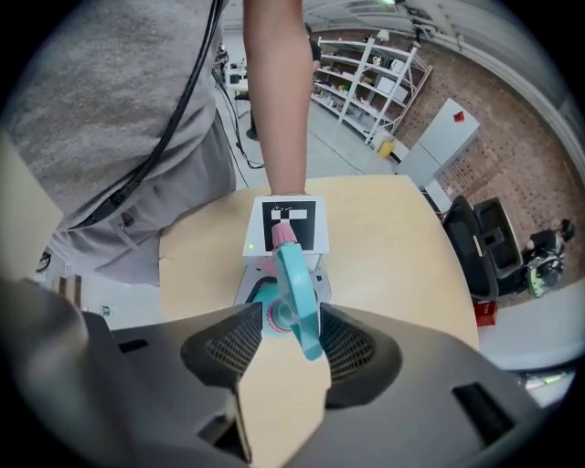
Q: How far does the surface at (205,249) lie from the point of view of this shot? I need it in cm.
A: 27.0 centimetres from the camera.
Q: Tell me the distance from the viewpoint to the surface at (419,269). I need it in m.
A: The camera is 0.330 metres from the surface at (419,269).
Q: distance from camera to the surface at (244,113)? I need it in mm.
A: Estimated at 2122 millimetres.
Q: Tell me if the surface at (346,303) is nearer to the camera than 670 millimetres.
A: Yes.
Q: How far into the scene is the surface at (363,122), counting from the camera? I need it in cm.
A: 242.4 centimetres from the camera.
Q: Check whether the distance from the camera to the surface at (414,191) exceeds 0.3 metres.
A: Yes.
